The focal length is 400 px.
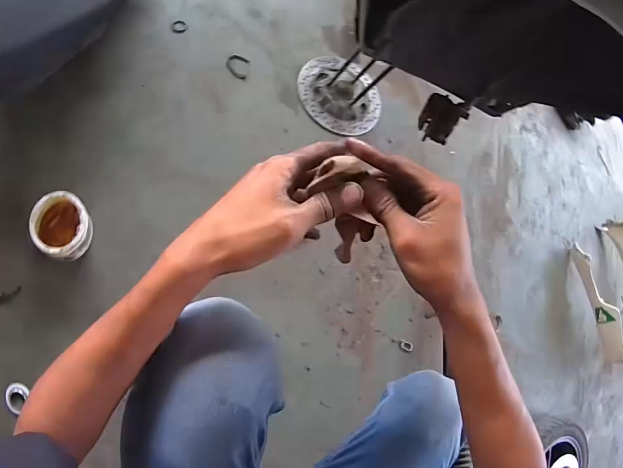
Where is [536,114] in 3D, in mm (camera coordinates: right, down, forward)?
(805, -443, 1247)

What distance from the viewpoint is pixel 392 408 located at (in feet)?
1.676

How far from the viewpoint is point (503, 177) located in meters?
1.100

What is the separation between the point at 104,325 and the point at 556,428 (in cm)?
121.2

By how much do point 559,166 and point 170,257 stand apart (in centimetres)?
143.6

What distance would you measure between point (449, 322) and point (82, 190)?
0.655 meters

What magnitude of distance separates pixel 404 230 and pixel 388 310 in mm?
575

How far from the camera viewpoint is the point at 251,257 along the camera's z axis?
0.276m

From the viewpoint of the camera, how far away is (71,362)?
0.858ft

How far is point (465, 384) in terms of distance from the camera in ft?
1.095

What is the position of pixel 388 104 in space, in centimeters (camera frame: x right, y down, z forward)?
(18.7, -32.3, 95.2)

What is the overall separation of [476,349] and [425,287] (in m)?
0.074

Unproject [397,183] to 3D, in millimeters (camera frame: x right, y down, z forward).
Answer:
(69, -41, 319)

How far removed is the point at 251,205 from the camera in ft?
0.919

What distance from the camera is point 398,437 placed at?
1.571 feet

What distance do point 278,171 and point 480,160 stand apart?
950 millimetres

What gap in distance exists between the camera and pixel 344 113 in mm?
894

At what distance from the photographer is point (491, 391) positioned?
0.316 meters
